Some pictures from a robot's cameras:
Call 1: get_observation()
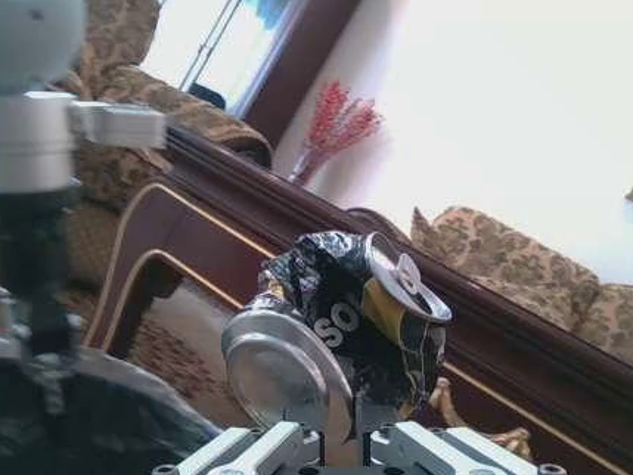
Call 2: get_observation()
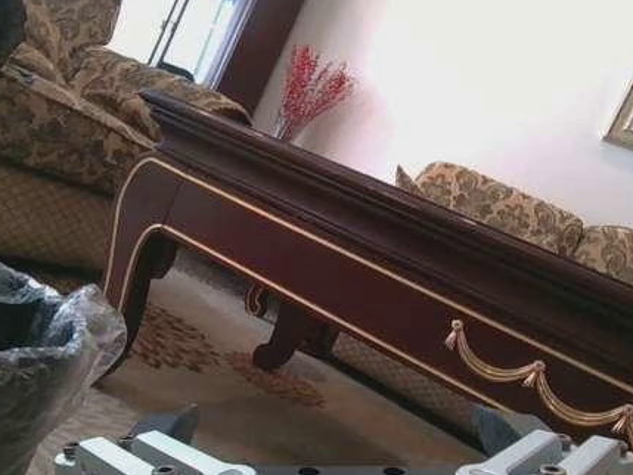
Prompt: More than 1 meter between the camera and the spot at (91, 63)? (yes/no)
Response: Yes.

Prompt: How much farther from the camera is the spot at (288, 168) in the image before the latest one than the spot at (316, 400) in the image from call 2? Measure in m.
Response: 1.84 meters.

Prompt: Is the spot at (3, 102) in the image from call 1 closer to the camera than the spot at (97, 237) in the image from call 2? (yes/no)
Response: Yes.

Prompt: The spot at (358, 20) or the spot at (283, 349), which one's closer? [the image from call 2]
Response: The spot at (283, 349).

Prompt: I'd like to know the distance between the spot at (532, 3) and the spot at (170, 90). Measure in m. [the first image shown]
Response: Roughly 2.05 meters.

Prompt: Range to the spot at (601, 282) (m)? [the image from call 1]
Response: Roughly 2.37 meters.

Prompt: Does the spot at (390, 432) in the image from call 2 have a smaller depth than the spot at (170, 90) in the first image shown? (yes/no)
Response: Yes.

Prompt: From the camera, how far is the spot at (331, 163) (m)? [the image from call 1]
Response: Roughly 3.26 meters.

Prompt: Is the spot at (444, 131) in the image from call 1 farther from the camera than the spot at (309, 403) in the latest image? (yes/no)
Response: Yes.

